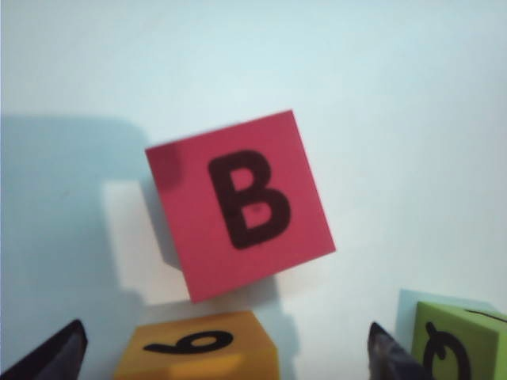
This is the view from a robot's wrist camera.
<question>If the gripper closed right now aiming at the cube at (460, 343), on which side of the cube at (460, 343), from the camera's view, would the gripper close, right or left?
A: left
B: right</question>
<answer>A</answer>
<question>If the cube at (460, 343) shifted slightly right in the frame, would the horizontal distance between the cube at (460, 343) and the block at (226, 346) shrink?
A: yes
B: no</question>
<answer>B</answer>
